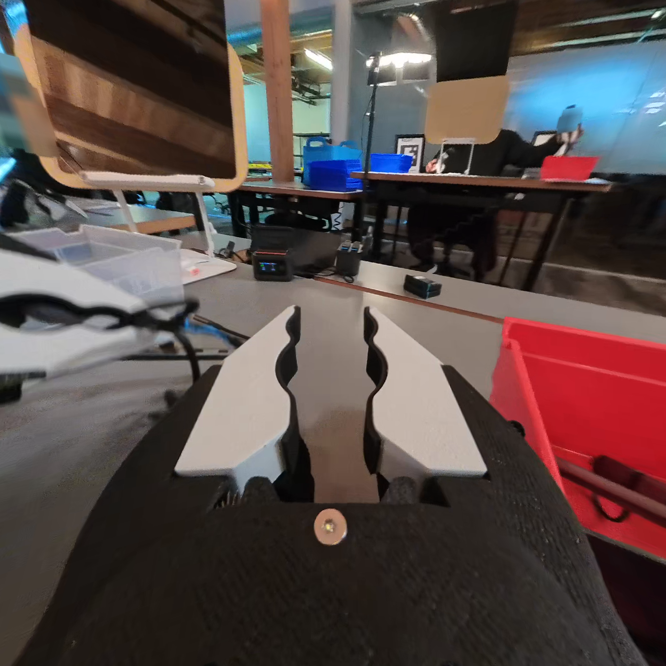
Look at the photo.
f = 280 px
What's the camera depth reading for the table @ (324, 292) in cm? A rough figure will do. The camera is separated from the table @ (324, 292) by 51 centimetres.
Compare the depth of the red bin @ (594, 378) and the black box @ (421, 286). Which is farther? Between the red bin @ (594, 378) and the black box @ (421, 286), the one lying at greater depth is the black box.
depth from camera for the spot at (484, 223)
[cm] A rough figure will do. The camera is separated from the spot at (484, 223) by 175 centimetres.
